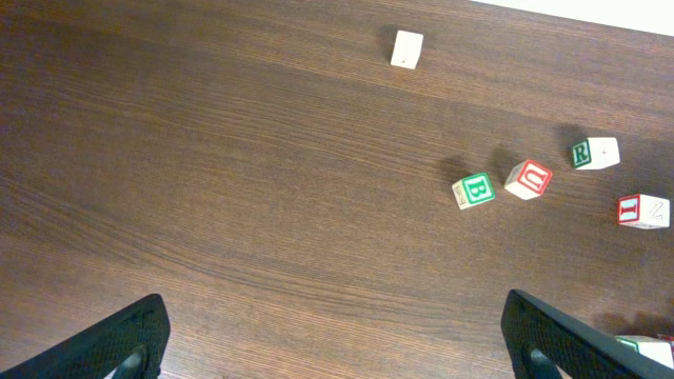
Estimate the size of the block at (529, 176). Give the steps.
True span ≈ 4.0 cm
Opposite edges: (519, 196), (537, 163)
Span in the image = √((537 - 519)² + (196 - 163)²) = 38 px
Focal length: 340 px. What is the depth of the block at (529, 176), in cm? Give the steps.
Distance from the camera = focal length · true span / span in the image = 340 · 4.0 / 38 = 35.8 cm
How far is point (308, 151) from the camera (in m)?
0.411
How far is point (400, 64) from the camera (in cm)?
42.7
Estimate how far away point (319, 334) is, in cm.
36.7
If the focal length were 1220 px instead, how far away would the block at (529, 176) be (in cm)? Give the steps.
Distance from the camera = focal length · true span / span in the image = 1220 · 4.0 / 38 = 128.4 cm
